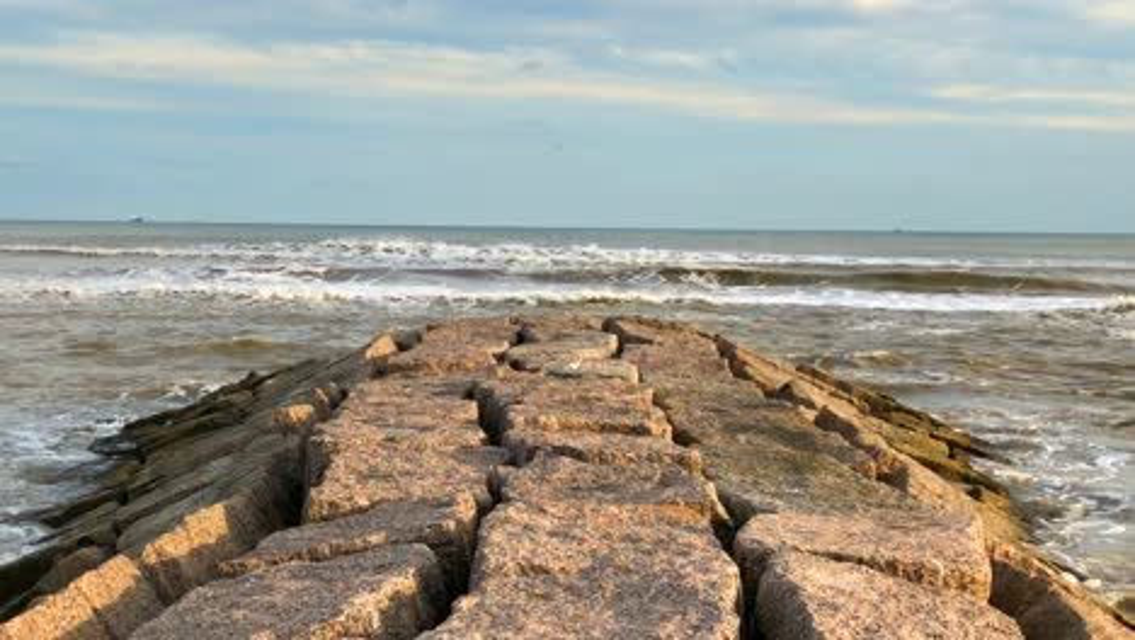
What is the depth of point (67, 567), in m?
4.139
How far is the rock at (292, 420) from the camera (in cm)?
532.4
